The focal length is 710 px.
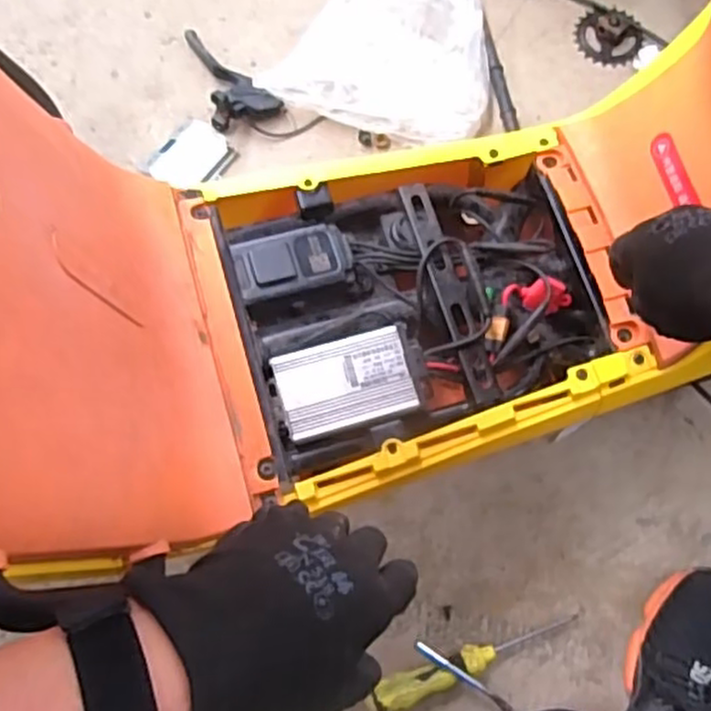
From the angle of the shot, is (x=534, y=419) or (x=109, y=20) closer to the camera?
(x=534, y=419)

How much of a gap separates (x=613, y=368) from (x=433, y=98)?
43.9 centimetres

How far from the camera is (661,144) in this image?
0.538 metres

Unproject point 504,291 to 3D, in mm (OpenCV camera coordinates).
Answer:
(126, -53, 589)

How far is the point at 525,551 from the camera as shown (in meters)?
0.683

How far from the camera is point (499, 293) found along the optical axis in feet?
1.937

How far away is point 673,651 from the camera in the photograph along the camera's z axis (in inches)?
23.03

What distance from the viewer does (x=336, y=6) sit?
2.995ft

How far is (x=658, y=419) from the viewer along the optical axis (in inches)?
28.34

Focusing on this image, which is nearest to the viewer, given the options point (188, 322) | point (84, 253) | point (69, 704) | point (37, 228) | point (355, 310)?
point (69, 704)

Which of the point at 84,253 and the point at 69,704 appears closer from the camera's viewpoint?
the point at 69,704

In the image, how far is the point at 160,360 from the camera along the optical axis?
476mm

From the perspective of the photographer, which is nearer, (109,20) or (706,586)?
(706,586)

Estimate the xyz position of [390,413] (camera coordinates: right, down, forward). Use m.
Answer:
(0.028, 0.044, 0.542)

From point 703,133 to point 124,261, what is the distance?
0.417 meters

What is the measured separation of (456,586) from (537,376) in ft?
0.749

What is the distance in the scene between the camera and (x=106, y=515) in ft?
1.224

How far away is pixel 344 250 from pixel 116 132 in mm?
417

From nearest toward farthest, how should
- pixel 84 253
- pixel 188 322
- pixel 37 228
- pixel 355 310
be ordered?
pixel 37 228
pixel 84 253
pixel 188 322
pixel 355 310

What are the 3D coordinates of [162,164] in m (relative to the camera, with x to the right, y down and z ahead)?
(-0.213, -0.214, 0.826)

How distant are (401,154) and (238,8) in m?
0.404

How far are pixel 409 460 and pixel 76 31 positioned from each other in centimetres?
72.4

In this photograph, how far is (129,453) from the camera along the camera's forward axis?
0.402 meters
